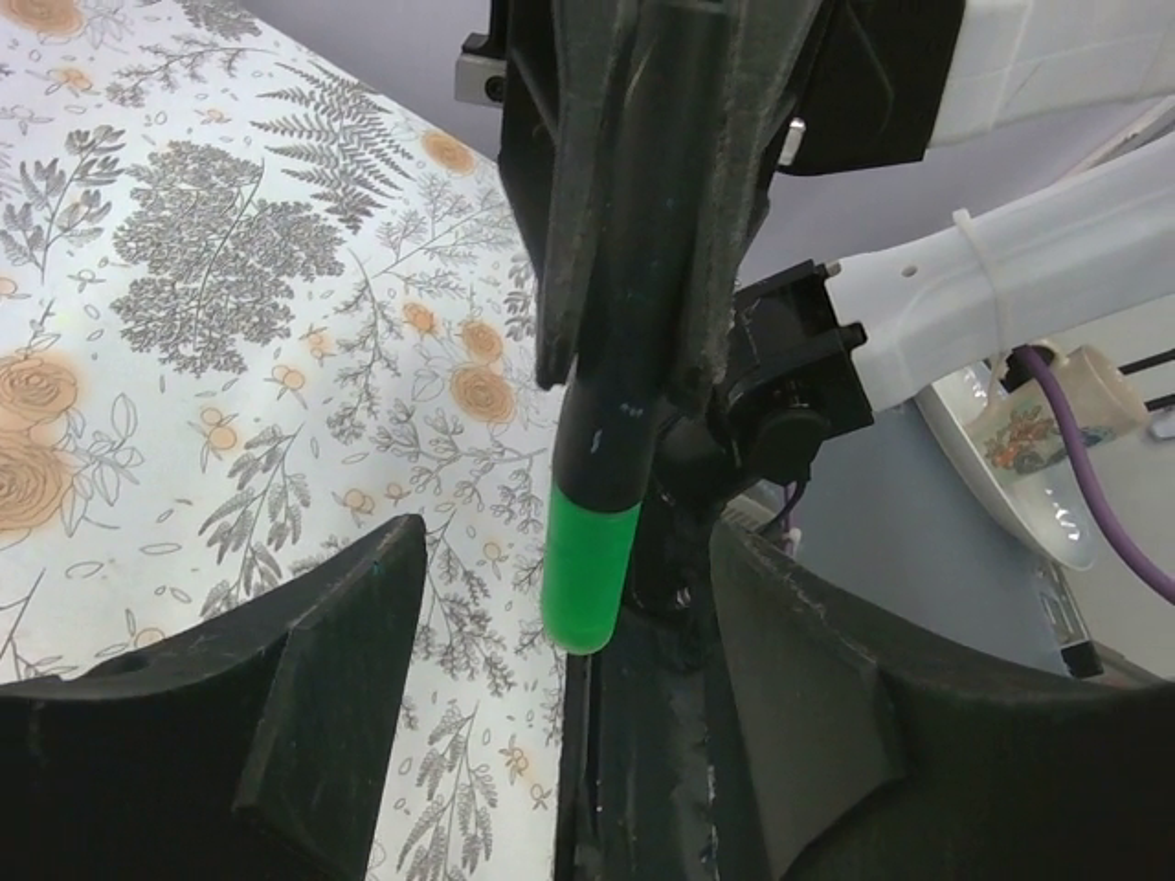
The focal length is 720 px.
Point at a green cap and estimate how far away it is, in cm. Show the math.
Position in the image: (592, 568)
Edges: (545, 564), (624, 581)
Apparent size = √((624 - 545)² + (581 - 564)²) = 81 px
Real size ≈ 1.4 cm
Depth = focal length × real size / apparent size = 720 × 1.4 / 81 = 12.4 cm
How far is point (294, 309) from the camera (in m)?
0.358
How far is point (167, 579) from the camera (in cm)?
25.9
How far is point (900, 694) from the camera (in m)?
0.065
